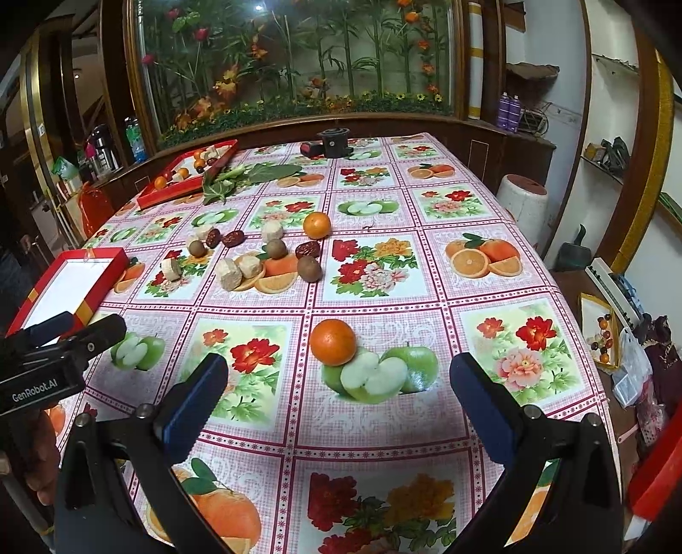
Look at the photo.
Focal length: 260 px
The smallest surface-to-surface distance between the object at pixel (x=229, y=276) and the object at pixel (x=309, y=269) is 5.9 cm.
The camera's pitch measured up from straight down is 47 deg.
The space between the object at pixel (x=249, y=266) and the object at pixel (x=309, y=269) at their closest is 4.5 cm.
